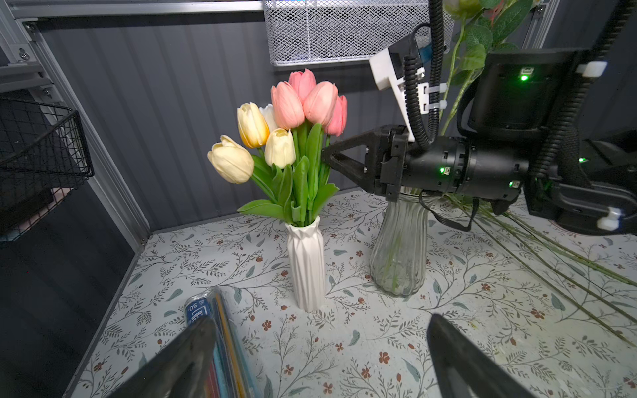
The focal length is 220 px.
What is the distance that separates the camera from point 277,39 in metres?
0.41

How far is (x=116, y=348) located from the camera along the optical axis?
37.1cm

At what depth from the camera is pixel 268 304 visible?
1.379 feet

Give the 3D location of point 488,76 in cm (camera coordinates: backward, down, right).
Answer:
(-17.5, -9.1, 13.4)

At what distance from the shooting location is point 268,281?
0.46 metres

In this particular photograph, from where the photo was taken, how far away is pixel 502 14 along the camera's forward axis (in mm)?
296

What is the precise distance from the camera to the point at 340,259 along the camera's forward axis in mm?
496

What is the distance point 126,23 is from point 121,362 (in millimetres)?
554

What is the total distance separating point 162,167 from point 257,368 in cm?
48.1

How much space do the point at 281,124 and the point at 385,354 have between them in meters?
0.35

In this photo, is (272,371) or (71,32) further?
(71,32)

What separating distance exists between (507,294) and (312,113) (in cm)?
46.6

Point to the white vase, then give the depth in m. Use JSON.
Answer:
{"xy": [306, 262], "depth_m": 0.333}

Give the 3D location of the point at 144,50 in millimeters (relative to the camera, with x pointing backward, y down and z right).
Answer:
(-439, -274, -343)

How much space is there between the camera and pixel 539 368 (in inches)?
12.51

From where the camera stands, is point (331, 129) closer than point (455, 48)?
Yes

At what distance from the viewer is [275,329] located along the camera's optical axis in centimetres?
38.3

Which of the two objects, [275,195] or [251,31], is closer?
[275,195]
